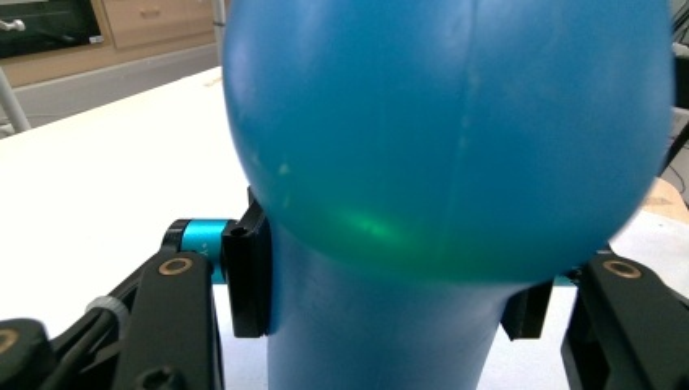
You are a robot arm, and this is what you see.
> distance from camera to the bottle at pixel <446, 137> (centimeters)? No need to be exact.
That's 4 cm.
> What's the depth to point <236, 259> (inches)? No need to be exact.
Roughly 3 in from the viewpoint.
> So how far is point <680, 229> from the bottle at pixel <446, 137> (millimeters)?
The distance is about 346 mm.
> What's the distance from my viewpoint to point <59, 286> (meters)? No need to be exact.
It's 0.18 m away.
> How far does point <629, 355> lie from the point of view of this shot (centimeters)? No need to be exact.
It's about 5 cm away.
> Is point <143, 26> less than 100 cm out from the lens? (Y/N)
N
